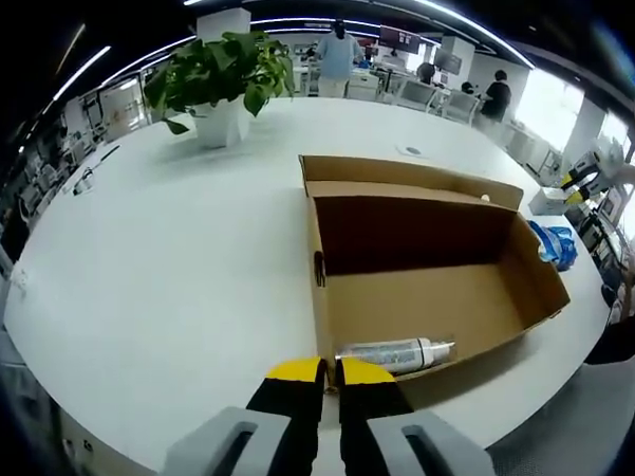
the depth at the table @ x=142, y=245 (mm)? It's 270 mm away.
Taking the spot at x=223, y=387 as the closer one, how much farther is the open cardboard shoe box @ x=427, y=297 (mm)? Looks like 69 mm.
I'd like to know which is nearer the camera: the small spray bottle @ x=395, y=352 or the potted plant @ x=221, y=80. It looks like the small spray bottle is nearer.
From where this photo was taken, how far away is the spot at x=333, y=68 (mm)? The spot at x=333, y=68 sits about 2038 mm away.
